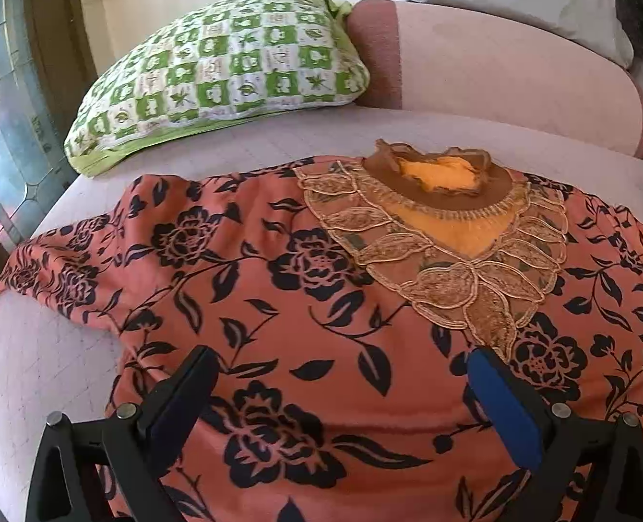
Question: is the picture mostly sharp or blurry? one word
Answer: sharp

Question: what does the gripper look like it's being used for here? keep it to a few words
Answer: handling or folding a garment

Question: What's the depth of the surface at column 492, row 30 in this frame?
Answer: 13.6 inches

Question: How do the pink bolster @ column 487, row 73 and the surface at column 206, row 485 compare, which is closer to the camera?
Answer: The surface at column 206, row 485

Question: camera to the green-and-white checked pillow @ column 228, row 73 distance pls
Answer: 12.9 inches

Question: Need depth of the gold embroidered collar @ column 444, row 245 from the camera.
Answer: 8.4 inches

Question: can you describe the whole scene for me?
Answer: a rusty orange top with black flowers and a gold embroidered neckline is spread out on a pale, padded-looking surface. behind it are a green and white checked pillow and a rounded pinkish cushion with a darker band. two black gripper fingers, one with a blue inner face, reach in from the bottom.

